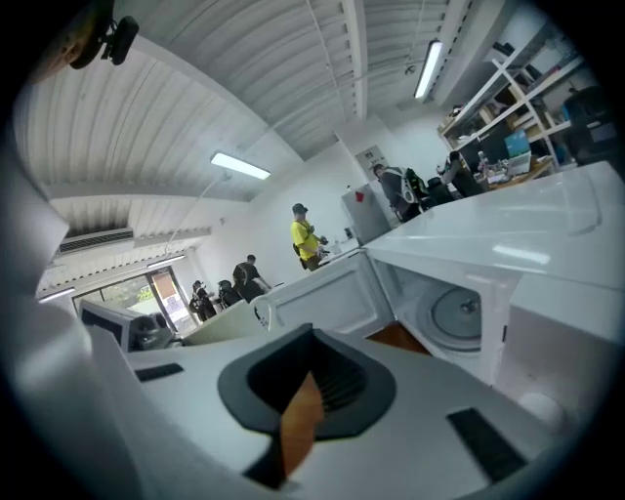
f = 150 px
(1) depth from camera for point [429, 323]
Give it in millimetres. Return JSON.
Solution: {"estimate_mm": 252}
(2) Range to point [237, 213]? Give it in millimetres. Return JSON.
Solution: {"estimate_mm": 3726}
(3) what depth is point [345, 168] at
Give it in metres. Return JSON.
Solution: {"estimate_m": 2.796}
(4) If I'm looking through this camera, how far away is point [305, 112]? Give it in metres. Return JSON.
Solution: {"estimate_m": 1.859}
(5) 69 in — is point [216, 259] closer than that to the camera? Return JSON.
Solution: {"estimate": false}
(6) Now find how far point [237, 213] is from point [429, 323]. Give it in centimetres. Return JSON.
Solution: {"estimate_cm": 428.7}
